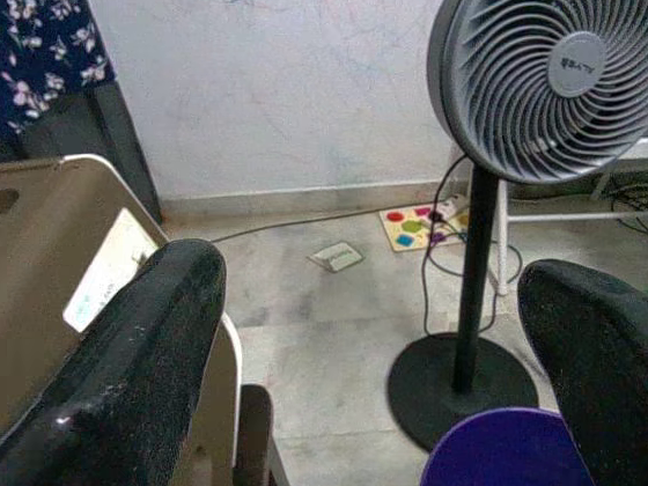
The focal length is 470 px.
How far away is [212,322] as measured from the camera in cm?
9.5

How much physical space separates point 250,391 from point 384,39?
39.18 inches

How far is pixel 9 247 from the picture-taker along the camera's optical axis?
225mm

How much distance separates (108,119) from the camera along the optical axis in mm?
1203

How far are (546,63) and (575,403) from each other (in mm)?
461

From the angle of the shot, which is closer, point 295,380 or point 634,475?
point 634,475

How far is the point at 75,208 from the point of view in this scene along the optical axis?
25.5cm

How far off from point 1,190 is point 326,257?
1.028 m

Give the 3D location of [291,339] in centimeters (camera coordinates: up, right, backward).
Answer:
(-22.2, -7.5, -107.4)

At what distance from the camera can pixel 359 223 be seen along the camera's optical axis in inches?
54.51

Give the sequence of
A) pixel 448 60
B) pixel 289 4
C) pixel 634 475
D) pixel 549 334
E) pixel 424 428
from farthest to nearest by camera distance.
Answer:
1. pixel 289 4
2. pixel 424 428
3. pixel 448 60
4. pixel 549 334
5. pixel 634 475

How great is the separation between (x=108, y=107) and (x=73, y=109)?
15.0cm

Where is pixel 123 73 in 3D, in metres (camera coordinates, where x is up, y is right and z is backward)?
(0.437, -0.518, -1.232)

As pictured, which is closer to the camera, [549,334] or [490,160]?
[549,334]

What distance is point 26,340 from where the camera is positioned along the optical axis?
0.638ft

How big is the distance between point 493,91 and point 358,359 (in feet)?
2.255

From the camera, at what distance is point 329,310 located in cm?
113.2

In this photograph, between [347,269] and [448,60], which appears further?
[347,269]

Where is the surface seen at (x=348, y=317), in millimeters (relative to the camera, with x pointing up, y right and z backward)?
(-178, 59, -1110)

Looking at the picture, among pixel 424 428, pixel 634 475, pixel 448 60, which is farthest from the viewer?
pixel 424 428

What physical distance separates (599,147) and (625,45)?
0.340 ft

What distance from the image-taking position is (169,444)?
7.6 cm

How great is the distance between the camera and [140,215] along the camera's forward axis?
1.020ft
